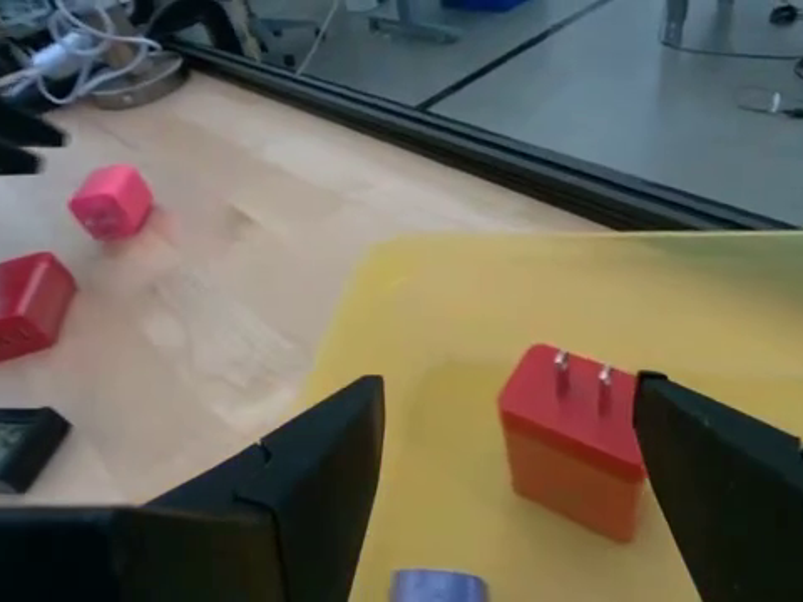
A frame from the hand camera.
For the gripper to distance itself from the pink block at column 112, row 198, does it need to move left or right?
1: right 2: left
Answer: 1
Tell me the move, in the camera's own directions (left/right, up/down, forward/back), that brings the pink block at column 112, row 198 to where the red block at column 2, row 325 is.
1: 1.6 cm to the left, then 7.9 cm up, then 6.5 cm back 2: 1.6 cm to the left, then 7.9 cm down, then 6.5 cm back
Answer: 2
